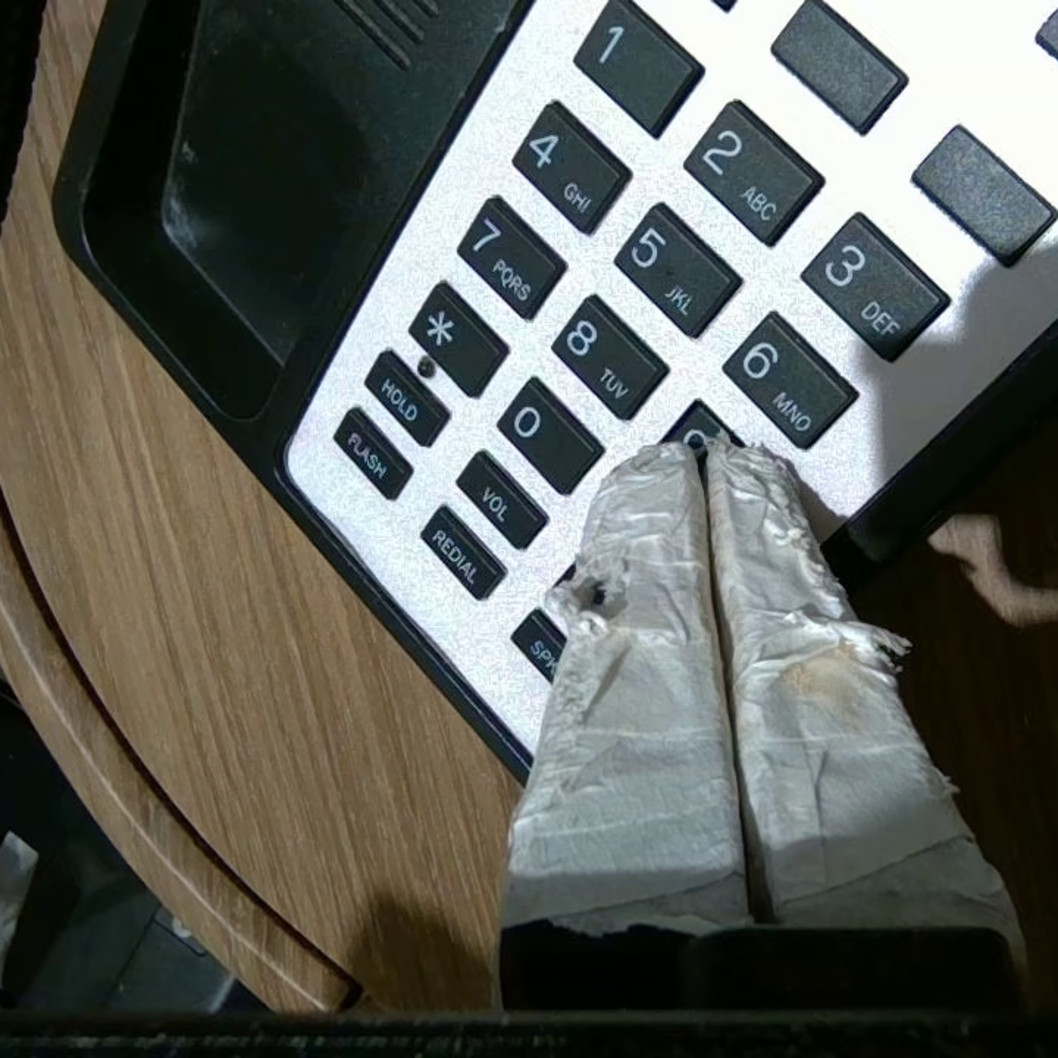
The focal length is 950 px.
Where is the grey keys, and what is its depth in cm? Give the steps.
Position in the image: (645, 263)
Opposite edges: (635, 229), (718, 312)
Size in the image = √((718 - 635)² + (312 - 229)²) = 117 px
Actual size ≈ 1.5 cm
Distance from the camera = focal length × actual size / size in the image = 950 × 1.5 / 117 = 12.2 cm
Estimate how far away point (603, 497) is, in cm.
11.3
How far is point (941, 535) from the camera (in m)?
0.153
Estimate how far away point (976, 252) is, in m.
0.103
